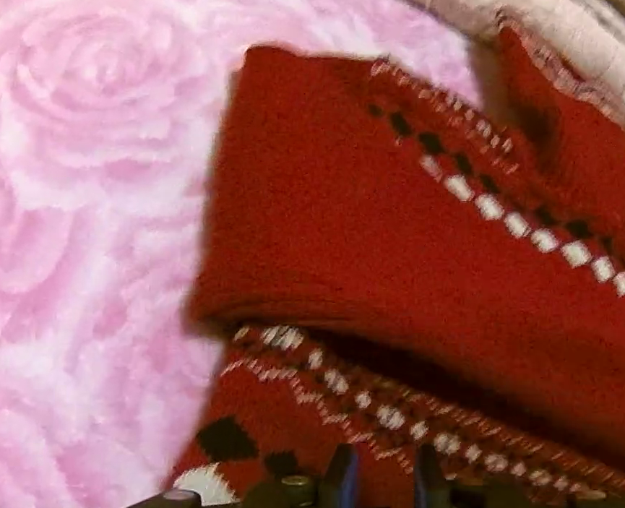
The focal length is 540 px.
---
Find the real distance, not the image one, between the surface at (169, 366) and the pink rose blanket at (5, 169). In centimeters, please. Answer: 11.2
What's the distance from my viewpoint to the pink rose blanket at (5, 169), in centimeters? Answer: 20.3
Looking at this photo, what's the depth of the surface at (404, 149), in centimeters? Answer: 28.3
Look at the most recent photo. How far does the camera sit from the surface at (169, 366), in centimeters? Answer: 18.6
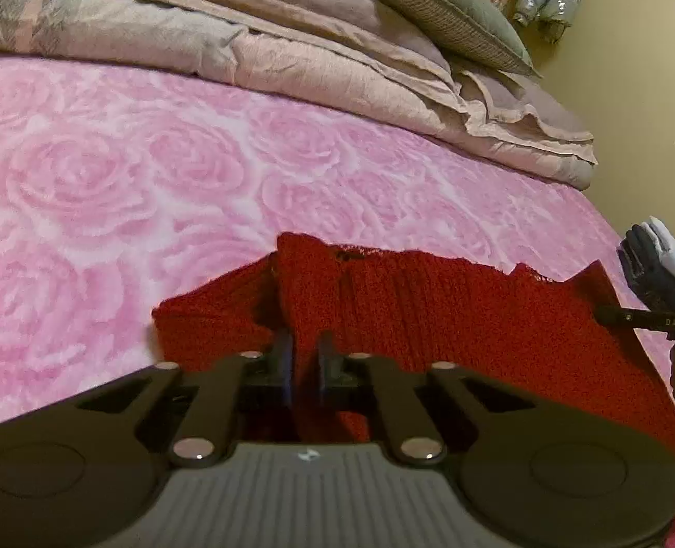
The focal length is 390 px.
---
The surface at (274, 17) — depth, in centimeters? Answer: 43.2
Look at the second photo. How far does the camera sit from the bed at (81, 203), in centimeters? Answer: 21.3
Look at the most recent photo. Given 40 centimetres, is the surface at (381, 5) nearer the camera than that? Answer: No
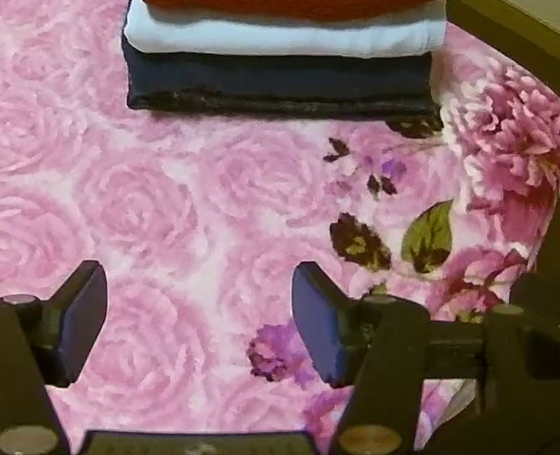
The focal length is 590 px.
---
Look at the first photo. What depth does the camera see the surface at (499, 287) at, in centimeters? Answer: 25.6
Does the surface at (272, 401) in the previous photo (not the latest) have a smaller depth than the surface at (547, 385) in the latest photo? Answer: No
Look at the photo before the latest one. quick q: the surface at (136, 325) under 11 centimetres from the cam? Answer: No
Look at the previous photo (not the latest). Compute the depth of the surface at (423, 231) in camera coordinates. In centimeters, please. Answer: 39.6
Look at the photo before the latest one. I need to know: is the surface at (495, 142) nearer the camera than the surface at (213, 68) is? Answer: No
